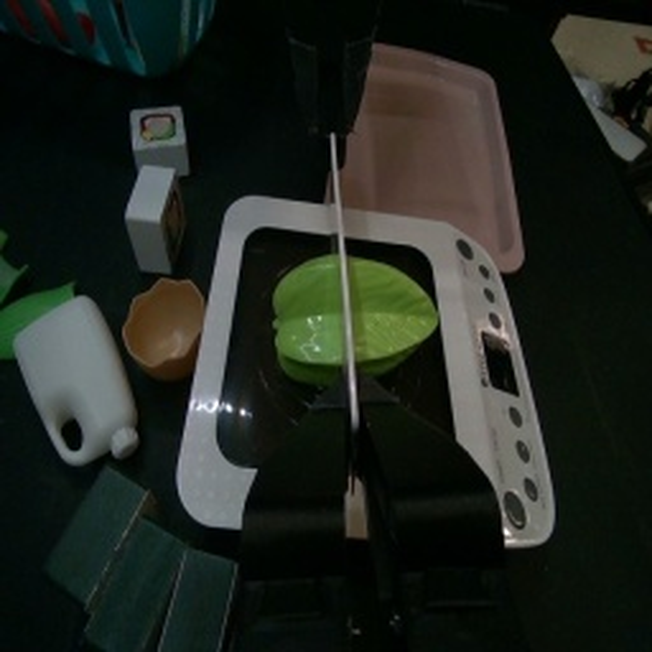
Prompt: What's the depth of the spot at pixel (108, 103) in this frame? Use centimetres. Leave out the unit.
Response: 31.2

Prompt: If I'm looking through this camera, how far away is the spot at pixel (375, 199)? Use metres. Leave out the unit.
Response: 0.295

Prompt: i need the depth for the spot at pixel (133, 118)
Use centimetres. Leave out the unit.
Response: 27.6

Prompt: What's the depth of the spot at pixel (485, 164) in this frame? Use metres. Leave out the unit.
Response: 0.331

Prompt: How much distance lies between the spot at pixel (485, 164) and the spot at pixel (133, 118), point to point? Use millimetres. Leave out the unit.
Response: 272

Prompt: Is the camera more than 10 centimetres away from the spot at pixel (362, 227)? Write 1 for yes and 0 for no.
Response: 1

